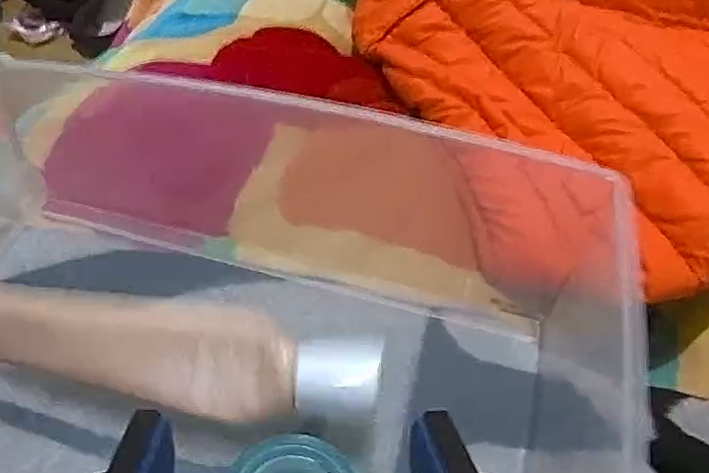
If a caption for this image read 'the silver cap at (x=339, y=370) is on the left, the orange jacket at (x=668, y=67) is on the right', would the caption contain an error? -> no
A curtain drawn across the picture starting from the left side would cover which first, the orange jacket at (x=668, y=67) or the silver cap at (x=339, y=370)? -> the silver cap
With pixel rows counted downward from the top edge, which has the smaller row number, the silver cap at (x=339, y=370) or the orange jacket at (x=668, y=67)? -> the orange jacket
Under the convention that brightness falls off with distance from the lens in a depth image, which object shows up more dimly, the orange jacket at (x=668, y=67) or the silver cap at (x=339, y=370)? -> the orange jacket
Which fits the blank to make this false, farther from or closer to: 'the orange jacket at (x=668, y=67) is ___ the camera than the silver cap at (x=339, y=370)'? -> closer to
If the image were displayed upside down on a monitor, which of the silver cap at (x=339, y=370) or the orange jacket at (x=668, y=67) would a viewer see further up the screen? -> the silver cap
